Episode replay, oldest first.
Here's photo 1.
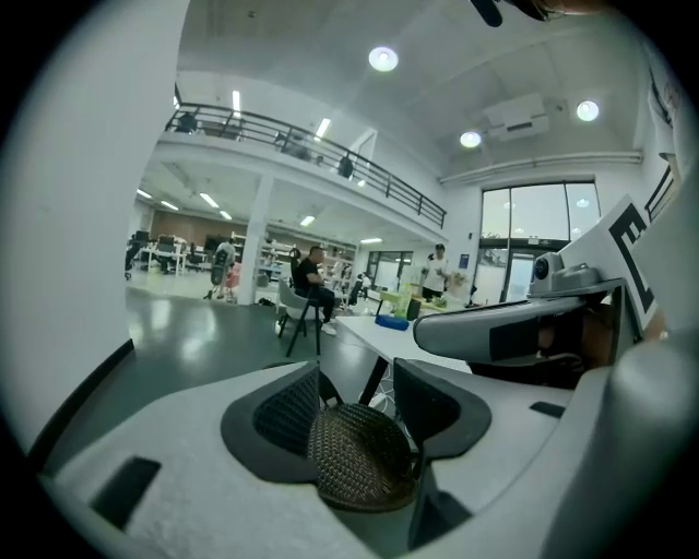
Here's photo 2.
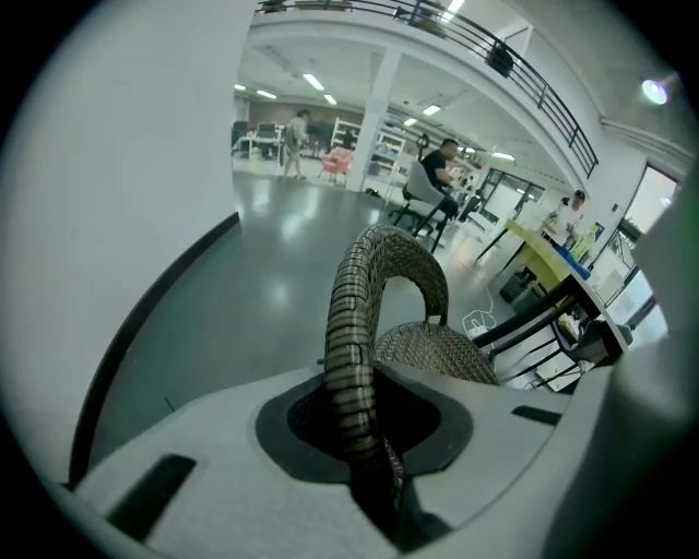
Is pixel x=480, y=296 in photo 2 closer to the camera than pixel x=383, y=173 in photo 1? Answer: Yes
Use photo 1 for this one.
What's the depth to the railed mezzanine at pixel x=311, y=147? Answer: 3.03 metres
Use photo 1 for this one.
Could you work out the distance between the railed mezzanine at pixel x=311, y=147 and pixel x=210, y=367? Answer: 4.17 metres
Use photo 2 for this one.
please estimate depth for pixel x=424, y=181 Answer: 1.13 metres
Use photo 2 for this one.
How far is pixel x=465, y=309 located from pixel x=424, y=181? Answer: 1.09 metres
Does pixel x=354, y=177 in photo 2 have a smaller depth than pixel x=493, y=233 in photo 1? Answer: Yes
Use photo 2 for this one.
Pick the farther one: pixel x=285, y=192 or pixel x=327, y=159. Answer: Pixel x=327, y=159
